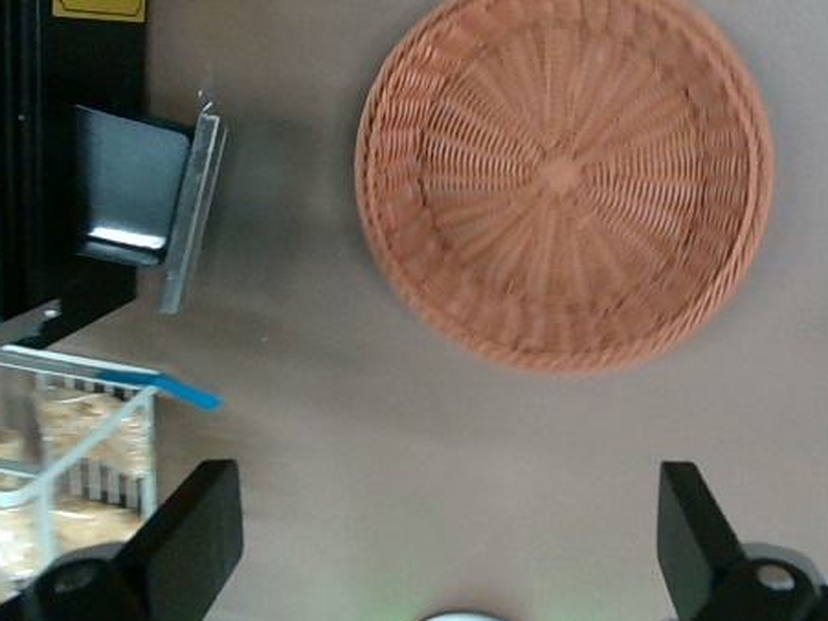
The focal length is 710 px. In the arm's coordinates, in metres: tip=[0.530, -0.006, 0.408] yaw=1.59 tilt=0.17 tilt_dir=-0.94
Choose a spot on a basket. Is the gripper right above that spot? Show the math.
Basket: at (566, 144)
Going straight down, the gripper lands at: (559, 179)
Offset right in the picture ≈ 0.006 m
Offset up in the picture ≈ 0.027 m
Picture right, in the arm's axes = (cos(yaw), sin(yaw)) = (cos(1.59), sin(1.59)) = (-0.019, 1.000)
Picture up, in the arm's axes = (-sin(yaw), cos(yaw)) = (-1.000, -0.019)
Move = offset right × picture right + offset up × picture up = 0.006 × (-0.019, 1.000) + 0.027 × (-1.000, -0.019) = (-0.027, 0.005) m
New position = tip + move = (0.530, -0.006) + (-0.027, 0.005) = (0.503, -0.001) m
Length of the move = √((-0.027)² + 0.005²) = 0.027 m
Lined up (within 0.02 m)? 0.027 ≥ 0.02, so no
